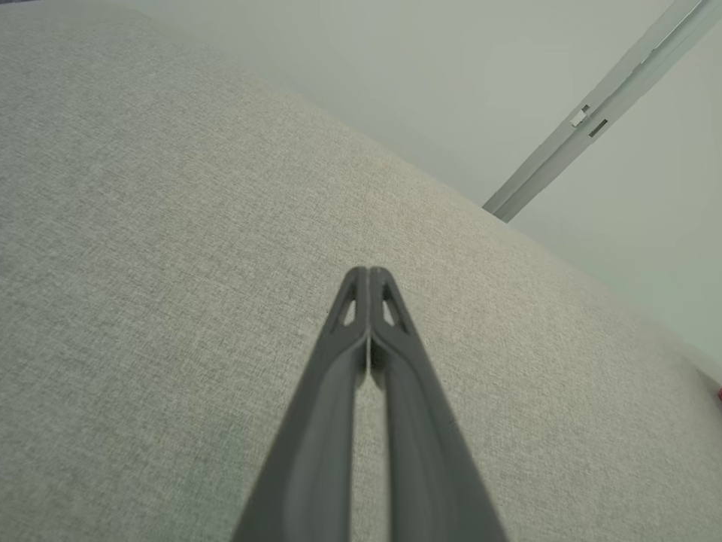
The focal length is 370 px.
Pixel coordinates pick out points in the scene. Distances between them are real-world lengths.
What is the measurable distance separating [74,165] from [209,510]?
0.615 ft

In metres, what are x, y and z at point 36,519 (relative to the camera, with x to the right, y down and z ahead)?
(-0.107, 0.083, 0.114)

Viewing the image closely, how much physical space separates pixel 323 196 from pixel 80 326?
180 millimetres

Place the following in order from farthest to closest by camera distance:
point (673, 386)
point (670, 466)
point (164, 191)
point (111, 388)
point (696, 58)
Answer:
1. point (696, 58)
2. point (673, 386)
3. point (670, 466)
4. point (164, 191)
5. point (111, 388)

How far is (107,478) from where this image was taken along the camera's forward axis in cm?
12.8

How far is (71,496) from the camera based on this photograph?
12.1 centimetres

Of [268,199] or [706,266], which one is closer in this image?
[268,199]

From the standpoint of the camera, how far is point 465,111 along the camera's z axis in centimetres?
65.6

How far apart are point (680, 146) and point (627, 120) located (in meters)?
0.112

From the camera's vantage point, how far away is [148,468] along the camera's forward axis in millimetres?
135

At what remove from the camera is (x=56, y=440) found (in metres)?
0.126

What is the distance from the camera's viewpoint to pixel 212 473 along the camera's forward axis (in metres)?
0.144

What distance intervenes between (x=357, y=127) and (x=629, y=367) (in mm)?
574

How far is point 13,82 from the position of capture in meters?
0.208

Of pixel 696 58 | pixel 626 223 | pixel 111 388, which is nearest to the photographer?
pixel 111 388

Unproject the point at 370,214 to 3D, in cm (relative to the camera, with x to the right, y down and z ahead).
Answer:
(0.8, -4.7, 29.7)

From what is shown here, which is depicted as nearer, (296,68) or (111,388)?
(111,388)

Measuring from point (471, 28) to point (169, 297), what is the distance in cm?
62.8

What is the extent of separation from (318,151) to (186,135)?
0.368ft

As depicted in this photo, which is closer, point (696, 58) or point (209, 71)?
point (209, 71)

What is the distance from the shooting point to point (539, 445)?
9.19 inches

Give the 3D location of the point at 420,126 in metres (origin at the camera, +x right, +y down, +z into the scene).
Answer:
(0.113, -0.274, 0.683)

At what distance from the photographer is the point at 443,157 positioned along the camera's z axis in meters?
0.714
